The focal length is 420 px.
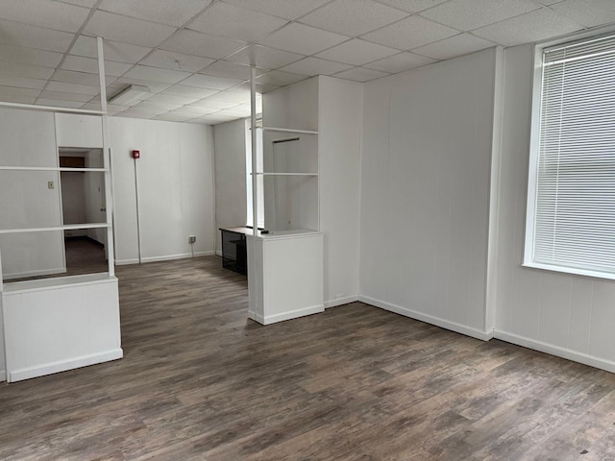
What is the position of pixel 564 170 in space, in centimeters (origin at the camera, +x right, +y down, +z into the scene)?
(221, -52, 364)

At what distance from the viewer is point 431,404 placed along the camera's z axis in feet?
9.55

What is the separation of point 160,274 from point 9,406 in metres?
4.24

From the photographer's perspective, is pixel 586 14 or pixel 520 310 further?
pixel 520 310

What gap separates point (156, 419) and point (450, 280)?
301 cm

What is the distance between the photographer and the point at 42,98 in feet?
19.6

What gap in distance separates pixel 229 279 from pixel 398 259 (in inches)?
118

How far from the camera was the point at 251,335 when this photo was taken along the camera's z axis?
14.0ft

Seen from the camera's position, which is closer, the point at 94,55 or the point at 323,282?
the point at 94,55

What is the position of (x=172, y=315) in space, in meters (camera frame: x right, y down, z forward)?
(-1.58, 0.99, 4.94)

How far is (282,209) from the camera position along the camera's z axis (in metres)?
5.63

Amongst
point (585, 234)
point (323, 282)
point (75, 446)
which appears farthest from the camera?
point (323, 282)

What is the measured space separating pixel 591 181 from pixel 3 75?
19.9 feet

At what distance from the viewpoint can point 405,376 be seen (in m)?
3.34

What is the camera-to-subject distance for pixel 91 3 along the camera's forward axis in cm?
289

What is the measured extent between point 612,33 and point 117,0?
3.66 m

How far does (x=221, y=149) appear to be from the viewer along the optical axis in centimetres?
848

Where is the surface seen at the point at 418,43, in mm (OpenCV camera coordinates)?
(975, -1641, 3719)

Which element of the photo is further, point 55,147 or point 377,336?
point 55,147

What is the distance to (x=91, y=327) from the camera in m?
3.55

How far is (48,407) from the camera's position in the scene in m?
2.91

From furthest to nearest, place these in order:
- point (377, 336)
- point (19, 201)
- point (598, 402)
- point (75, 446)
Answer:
point (19, 201) > point (377, 336) > point (598, 402) > point (75, 446)

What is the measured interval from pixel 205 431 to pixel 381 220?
3173mm
